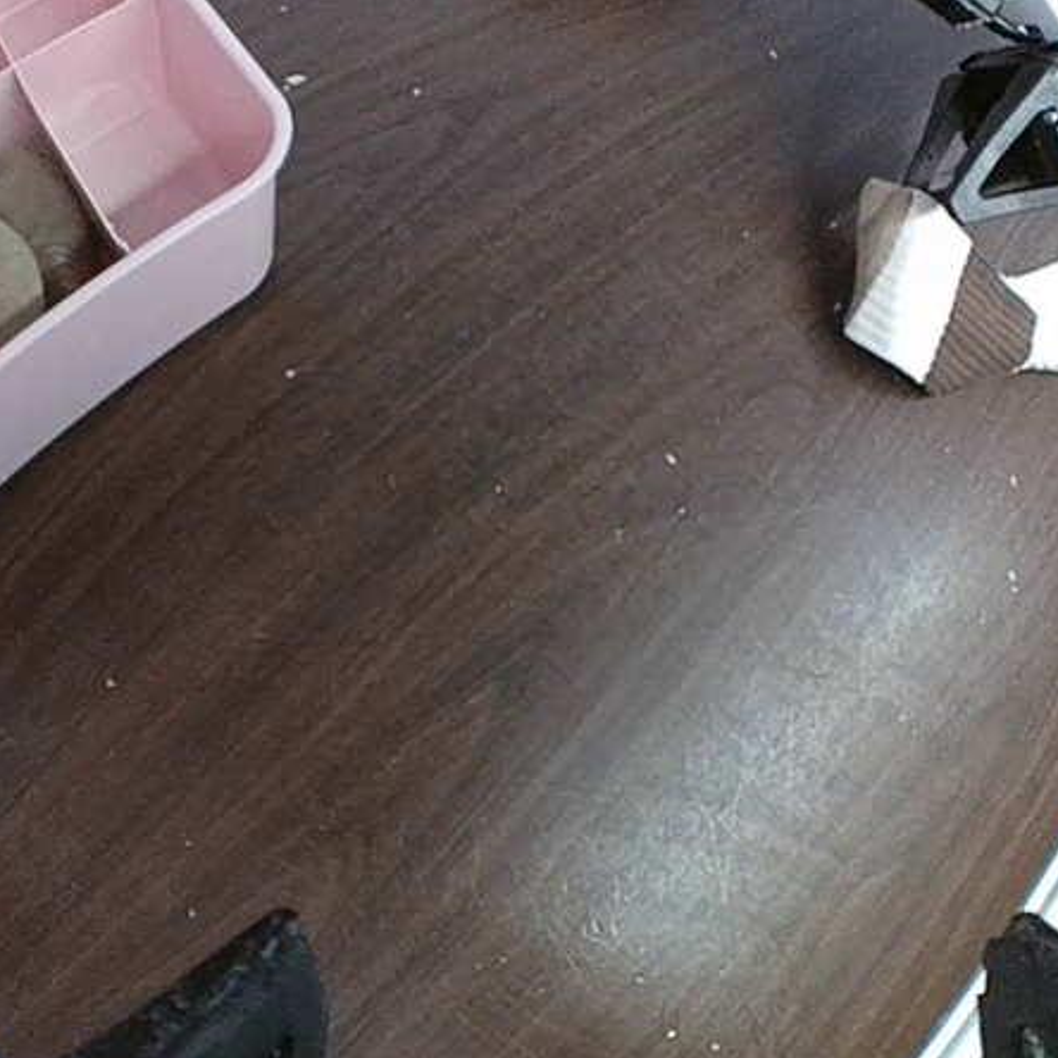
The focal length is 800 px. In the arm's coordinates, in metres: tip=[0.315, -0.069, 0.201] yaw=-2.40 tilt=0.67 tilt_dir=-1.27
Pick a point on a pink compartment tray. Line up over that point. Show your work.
Pink compartment tray: at (96, 65)
Spot straight below the gripper: (476, 792)
Gap right in the picture ≈ -0.170 m
Gap up in the picture ≈ 0.248 m
Picture right, in the arm's axes = (cos(yaw), sin(yaw)) = (cos(-2.40), sin(-2.40)) = (-0.737, -0.675)
Picture up, in the arm's axes = (-sin(yaw), cos(yaw)) = (0.675, -0.737)
Move = gap right × picture right + gap up × picture up = -0.170 × (-0.737, -0.675) + 0.248 × (0.675, -0.737) = (0.293, -0.068) m
Target = tip + move = (0.315, -0.069) + (0.293, -0.068) = (0.608, -0.137) m
Distance to move = √(0.293² + (-0.068)²) = 0.301 m
Already lined up (within 0.02 m)? 0.301 ≥ 0.02, so no
